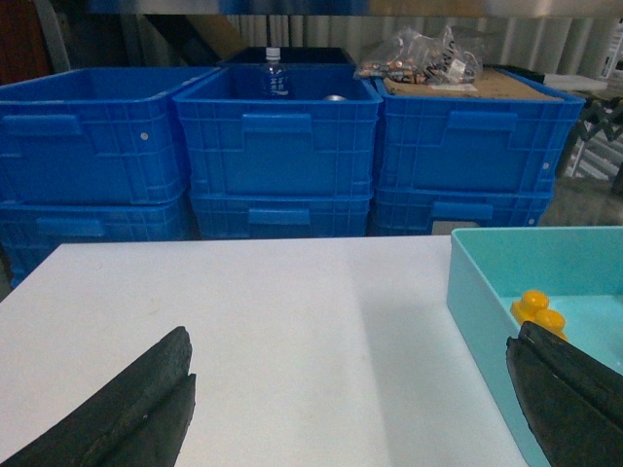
distance left right from fingers to the blue box at (477, 292), in centimeters? Roughly is fine. Digits only. Use signs: + is left.
-15
How far ahead, along the approach direction, is the blue box at (477, 292) from the gripper fingers, in centimeters? Roughly is fine. Digits only.
23
